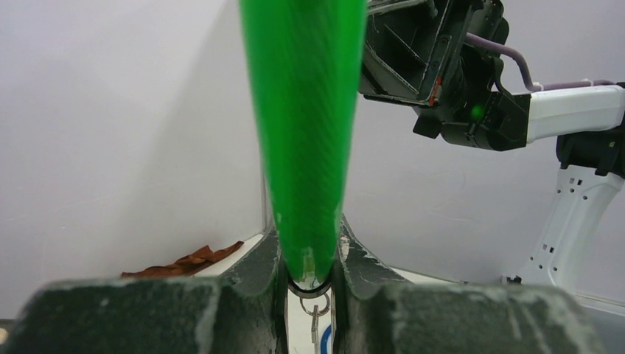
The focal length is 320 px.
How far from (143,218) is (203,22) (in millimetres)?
505

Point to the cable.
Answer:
(302,147)

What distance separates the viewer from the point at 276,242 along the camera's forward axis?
10.3 cm

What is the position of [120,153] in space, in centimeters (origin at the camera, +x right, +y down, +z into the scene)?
(-42.2, -5.2, 67.7)

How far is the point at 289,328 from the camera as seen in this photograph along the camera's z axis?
0.087 m

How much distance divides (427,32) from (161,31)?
0.690 m

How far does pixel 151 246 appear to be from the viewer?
2.498 feet

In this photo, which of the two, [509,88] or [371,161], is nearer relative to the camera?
[509,88]

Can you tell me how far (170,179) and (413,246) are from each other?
2.188 ft

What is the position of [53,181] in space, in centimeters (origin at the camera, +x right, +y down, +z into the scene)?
(-48.7, 0.6, 58.1)

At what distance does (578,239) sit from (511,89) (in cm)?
38.2

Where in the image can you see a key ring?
(315, 313)

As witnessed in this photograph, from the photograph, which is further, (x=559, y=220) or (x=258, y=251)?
(x=559, y=220)

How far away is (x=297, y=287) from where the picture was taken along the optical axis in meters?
0.100

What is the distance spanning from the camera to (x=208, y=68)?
0.839 metres

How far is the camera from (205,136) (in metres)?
0.865

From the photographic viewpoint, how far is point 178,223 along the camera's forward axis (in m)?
0.819

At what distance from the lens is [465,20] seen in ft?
0.726
